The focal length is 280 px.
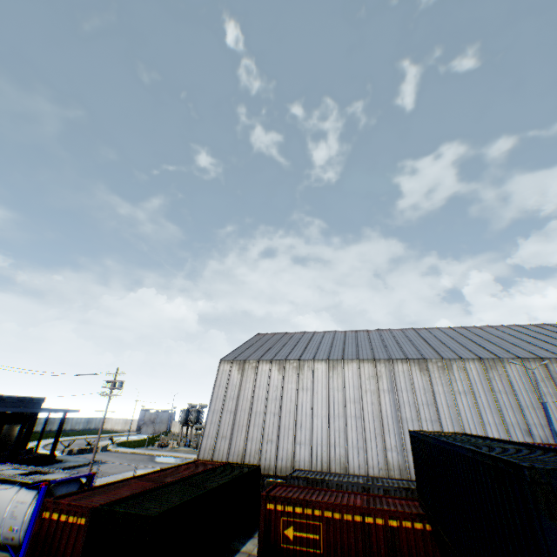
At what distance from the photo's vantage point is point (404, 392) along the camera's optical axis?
2380 cm

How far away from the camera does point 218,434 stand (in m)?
25.5

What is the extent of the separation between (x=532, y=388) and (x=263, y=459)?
22.1m

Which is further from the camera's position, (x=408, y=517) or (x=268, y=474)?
(x=268, y=474)

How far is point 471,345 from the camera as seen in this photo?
27.6 meters

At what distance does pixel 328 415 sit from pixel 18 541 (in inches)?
784

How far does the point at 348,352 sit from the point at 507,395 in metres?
13.0

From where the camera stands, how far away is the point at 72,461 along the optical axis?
1372 inches

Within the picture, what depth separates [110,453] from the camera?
1688 inches

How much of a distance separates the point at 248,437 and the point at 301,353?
9363 mm

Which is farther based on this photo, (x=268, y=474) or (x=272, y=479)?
(x=268, y=474)

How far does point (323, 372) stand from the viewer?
26609 millimetres

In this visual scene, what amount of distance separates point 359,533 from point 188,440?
49.0m

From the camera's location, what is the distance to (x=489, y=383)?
22.6 m

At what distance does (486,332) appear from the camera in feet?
104

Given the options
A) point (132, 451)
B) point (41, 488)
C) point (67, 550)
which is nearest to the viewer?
point (67, 550)

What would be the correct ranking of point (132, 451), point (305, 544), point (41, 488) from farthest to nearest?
point (132, 451) → point (41, 488) → point (305, 544)

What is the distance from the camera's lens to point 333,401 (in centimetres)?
2480

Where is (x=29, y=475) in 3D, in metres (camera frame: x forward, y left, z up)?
(15.70, 14.06, -11.11)

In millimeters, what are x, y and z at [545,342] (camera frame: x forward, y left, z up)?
(26609, -25487, -6112)

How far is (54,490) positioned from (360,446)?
65.1 feet

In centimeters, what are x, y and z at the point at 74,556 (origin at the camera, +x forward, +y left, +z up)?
(1022, 749, -1020)

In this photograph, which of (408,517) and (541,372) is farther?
(541,372)
